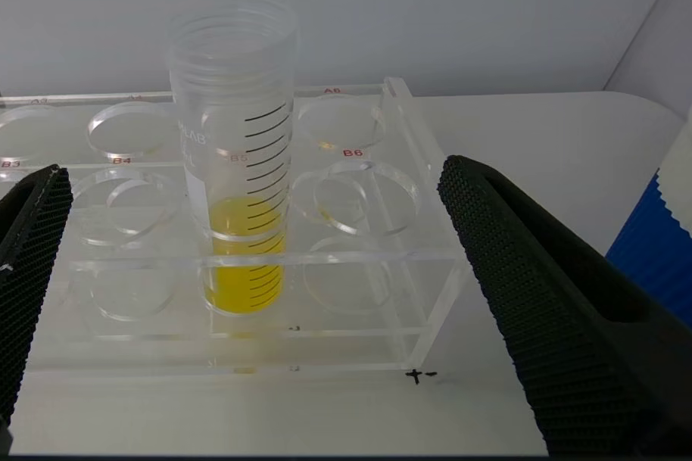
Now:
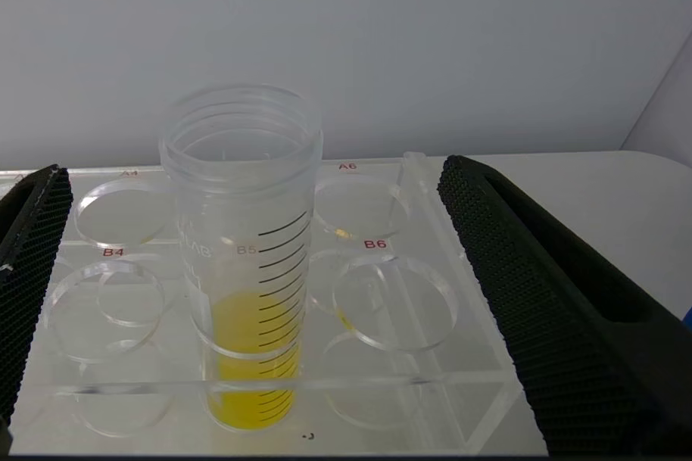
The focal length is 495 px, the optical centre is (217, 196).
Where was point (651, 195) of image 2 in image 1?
[624, 131]
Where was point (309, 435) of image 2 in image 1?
[295, 327]
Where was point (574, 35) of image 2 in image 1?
out of view
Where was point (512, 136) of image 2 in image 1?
[499, 78]
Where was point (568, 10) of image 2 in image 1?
out of view
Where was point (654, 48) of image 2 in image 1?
out of view
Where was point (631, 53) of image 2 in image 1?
out of view
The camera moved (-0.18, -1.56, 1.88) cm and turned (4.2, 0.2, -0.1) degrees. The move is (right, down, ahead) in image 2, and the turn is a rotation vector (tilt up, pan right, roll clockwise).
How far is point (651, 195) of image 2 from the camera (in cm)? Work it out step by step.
Match in image 1: (624, 131)
Lens distortion: small
Corrected for the turn = (624, 131) rotated by (-4.2, -0.2, 0.1) degrees = (618, 168)
Shift in x = 618 - 651 = -33 px
Pixels from centre = 618 - 217 = 401 px
Depth = (focal length · move right - pixels from centre · move ahead) / shift = (495 · (-0.18) - 401 · 1.88) / (-33) = (-89.1 - 753.88) / (-33) = -842.98 / (-33) = 25.5 cm
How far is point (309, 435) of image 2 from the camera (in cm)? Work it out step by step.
Match in image 1: (295, 327)
Lens distortion: small
Corrected for the turn = (295, 327) rotated by (-4.2, -0.2, 0.1) degrees = (295, 367)
Shift in y = 367 - 435 = -68 px
Pixels from centre = 367 - 196 = 171 px
Depth = (focal length · move down - pixels from centre · move ahead) / shift = (495 · (-1.56) - 171 · 1.88) / (-68) = (-772.2 - 321.48) / (-68) = -1093.68 / (-68) = 16.1 cm
